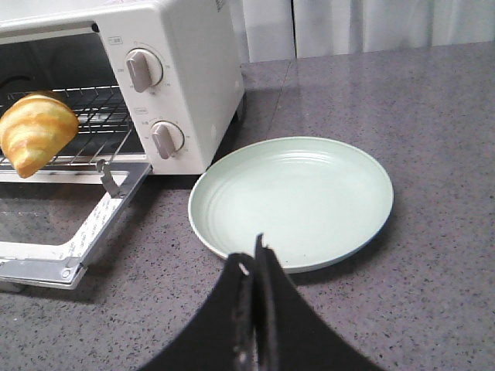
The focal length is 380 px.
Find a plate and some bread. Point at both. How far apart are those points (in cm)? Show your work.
Plate: pixel (317, 196), depth ≈ 39.2 cm
Bread: pixel (39, 125), depth ≈ 38.5 cm
Gap in the image plane ≈ 29.0 cm
Depth gap = 39.2 - 38.5 = 0.7 cm
Straight-line distance = sqrt(gap in the image plane^2 + depth gap^2) = sqrt(29.0^2 + 0.7^2) = 29.0 cm
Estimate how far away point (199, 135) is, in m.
0.393
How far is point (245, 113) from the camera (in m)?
0.580
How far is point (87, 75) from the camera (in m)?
0.672
